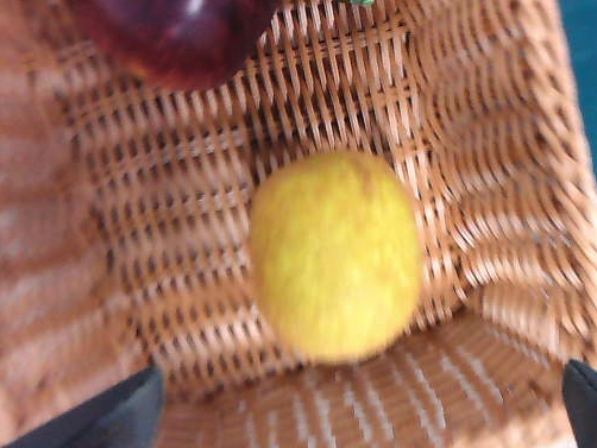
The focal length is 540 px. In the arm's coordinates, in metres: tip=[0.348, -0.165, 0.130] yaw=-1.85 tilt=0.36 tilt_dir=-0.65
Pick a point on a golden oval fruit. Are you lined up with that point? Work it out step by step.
Golden oval fruit: pixel (337, 254)
Spot straight below the gripper: (349, 339)
Gap right in the image ≈ -0.005 m
Gap up in the image ≈ 0.027 m
Image right, in the arm's axes = (cos(yaw), sin(yaw)) = (cos(-1.85), sin(-1.85)) = (-0.276, -0.961)
Image up, in the arm's axes = (-sin(yaw), cos(yaw)) = (0.961, -0.276)
Move = gap right × image right + gap up × image up = -0.005 × (-0.276, -0.961) + 0.027 × (0.961, -0.276) = (0.027, -0.003) m
Goal = tip + move = (0.348, -0.165) + (0.027, -0.003) = (0.375, -0.168) m
Distance to move = √(0.027² + (-0.003)²) = 0.027 m
Lined up (within 0.02 m)? 0.027 ≥ 0.02, so no
